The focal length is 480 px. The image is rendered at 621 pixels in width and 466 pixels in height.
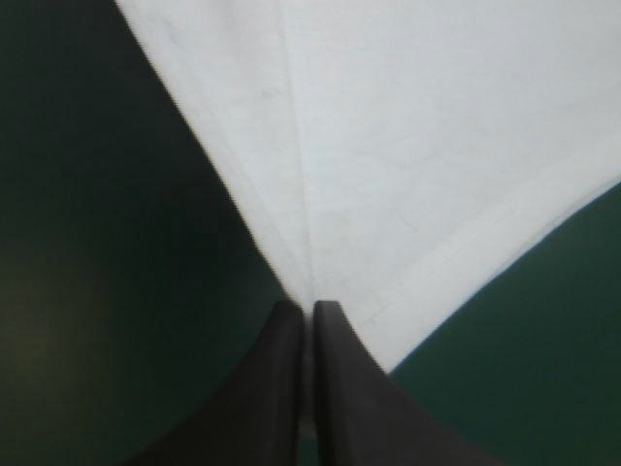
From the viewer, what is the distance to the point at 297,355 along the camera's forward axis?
0.098m

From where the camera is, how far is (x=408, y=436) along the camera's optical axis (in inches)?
2.55

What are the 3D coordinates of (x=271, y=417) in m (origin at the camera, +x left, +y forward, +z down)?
(0.005, 0.070, 0.030)

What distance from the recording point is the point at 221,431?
0.216 feet

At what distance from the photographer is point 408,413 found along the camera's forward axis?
0.235ft

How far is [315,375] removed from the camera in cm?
10.3

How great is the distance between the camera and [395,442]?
2.49 inches

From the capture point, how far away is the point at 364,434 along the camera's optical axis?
0.065 meters

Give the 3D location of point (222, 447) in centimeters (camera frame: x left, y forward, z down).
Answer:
(1.1, 6.2, 3.0)

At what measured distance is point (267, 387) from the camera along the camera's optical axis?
0.079m

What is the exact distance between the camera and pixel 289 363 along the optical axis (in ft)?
0.293
